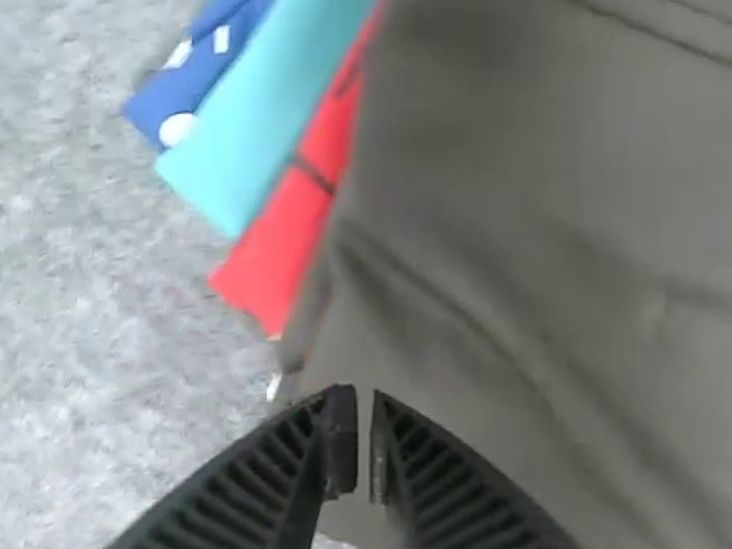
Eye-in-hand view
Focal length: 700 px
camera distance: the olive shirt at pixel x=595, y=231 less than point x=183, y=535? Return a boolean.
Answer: False
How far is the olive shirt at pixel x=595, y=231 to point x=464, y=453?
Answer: Close to 0.120 meters.
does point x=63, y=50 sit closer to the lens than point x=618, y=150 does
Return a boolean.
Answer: False
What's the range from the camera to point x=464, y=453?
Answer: Looks like 0.109 meters.
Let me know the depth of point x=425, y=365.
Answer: Approximately 0.223 meters.
